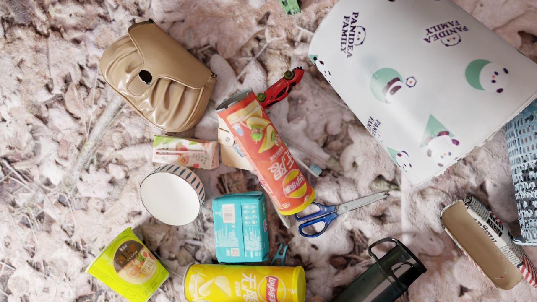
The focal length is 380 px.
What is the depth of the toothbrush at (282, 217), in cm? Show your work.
Opposite edges: (233, 146), (290, 226)
True size parallel to the image plane ≈ 17.7 cm
Size in pixels = √((290 − 233)² + (226 − 146)²) = 98 px
Distance from the camera = focal length × true size ÷ size in pixels = 380 × 17.7 ÷ 98 = 68.6 cm
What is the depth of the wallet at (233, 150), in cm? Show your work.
Opposite edges: (219, 117), (251, 170)
True size parallel to the image plane ≈ 11.3 cm
Size in pixels = √((251 − 219)² + (170 − 117)²) = 62 px
Distance from the camera = focal length × true size ÷ size in pixels = 380 × 11.3 ÷ 62 = 69.3 cm
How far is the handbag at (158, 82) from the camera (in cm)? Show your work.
Opposite edges: (111, 43), (200, 119)
True size parallel to the image plane ≈ 21.2 cm
Size in pixels = √((200 − 111)² + (119 − 43)²) = 117 px
Distance from the camera = focal length × true size ÷ size in pixels = 380 × 21.2 ÷ 117 = 68.9 cm
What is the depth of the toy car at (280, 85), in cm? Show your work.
Opposite edges: (261, 104), (304, 70)
True size parallel to the image plane ≈ 9.7 cm
Size in pixels = √((304 − 261)² + (104 − 70)²) = 55 px
Distance from the camera = focal length × true size ÷ size in pixels = 380 × 9.7 ÷ 55 = 67.0 cm
